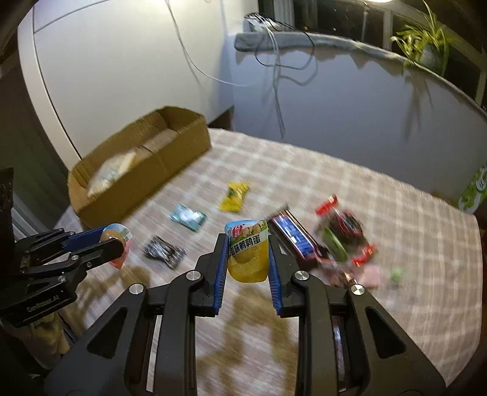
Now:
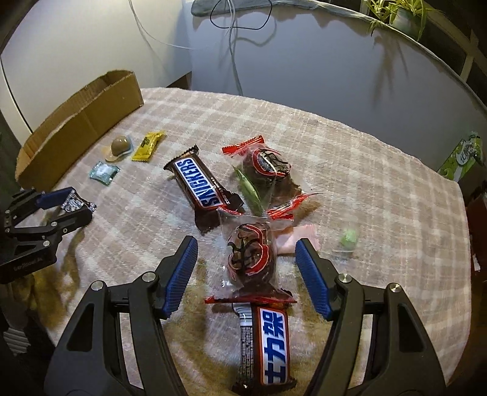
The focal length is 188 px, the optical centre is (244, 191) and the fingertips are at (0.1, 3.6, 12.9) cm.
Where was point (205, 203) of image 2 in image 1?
[305, 255]
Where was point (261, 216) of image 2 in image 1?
[342, 263]
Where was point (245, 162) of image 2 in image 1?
[331, 222]
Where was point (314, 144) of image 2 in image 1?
[371, 199]
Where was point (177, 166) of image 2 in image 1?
[277, 223]
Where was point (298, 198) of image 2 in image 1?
[368, 250]
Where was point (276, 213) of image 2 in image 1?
[358, 261]
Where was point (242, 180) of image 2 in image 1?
[331, 237]
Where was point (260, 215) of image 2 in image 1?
[342, 262]
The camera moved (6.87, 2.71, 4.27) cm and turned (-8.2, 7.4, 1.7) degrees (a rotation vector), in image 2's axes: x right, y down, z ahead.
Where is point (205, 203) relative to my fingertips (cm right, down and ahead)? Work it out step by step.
Match in image 1: (305, 255)
Lens distortion: too large to triangulate
Depth by eye ≈ 14.2 cm
Right of the camera = (x − centre x) × depth / focal length = (205 − 244) × 14.2 / 188 = -2.9 cm
Down from the camera = (y − centre y) × depth / focal length = (203 − 191) × 14.2 / 188 = 0.9 cm
Offset = (right, down, depth) − fingertips = (-2.9, 0.9, 14.2) − (0.1, 3.6, 12.9) = (-3.0, -2.7, 1.3) cm
Would the fingertips close on that exact spot? no
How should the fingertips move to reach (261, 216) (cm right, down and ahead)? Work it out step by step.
Match in image 1: (342, 263)
Lens distortion: too large to triangulate
Depth by eye ≈ 13.2 cm
Right of the camera = (x − centre x) × depth / focal length = (261 − 244) × 13.2 / 188 = 1.2 cm
Down from the camera = (y − centre y) × depth / focal length = (216 − 191) × 13.2 / 188 = 1.8 cm
Offset = (right, down, depth) − fingertips = (1.2, 1.8, 13.2) − (0.1, 3.6, 12.9) = (1.1, -1.8, 0.3) cm
Would the fingertips close on that exact spot? maybe
